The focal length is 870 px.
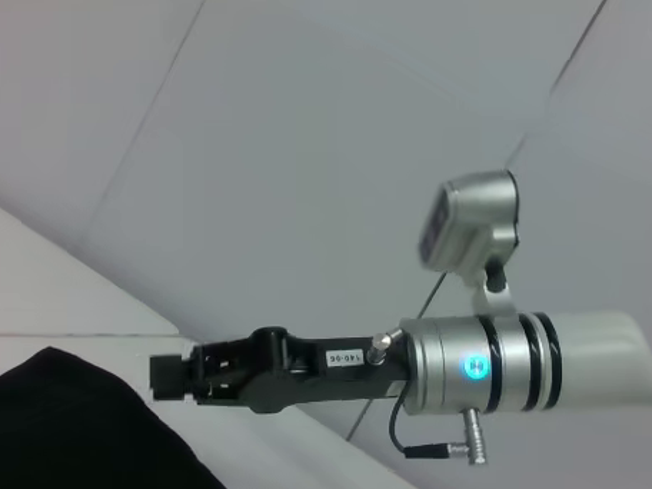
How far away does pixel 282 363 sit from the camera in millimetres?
498

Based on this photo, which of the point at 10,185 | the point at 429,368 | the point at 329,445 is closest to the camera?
the point at 429,368

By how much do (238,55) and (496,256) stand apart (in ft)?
1.598

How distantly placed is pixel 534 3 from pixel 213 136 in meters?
0.347

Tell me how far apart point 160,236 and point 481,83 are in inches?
14.63

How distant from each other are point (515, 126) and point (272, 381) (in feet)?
1.484

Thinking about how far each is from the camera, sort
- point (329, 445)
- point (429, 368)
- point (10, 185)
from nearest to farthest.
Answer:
point (429, 368) → point (329, 445) → point (10, 185)

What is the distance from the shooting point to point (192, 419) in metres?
0.665

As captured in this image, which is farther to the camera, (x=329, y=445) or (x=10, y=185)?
(x=10, y=185)

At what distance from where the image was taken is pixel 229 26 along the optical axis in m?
0.933

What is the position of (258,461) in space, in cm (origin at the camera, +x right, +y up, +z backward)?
(-5.2, -16.5, -65.7)

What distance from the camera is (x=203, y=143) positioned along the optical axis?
0.937 m

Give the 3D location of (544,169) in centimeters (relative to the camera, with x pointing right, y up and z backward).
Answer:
(20.7, 7.1, -84.4)

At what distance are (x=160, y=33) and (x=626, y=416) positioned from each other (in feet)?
2.012

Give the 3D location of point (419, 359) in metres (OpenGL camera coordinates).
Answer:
(0.053, -0.065, -0.495)

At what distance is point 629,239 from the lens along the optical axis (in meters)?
0.821

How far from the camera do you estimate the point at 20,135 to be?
991 millimetres

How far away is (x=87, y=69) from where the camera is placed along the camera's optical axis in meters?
0.973

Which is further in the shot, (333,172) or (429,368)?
(333,172)

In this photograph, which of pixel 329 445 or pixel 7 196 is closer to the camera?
pixel 329 445

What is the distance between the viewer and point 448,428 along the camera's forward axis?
2.787 feet

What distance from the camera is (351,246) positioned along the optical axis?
88.8cm

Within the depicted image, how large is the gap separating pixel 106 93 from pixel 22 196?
6.11 inches
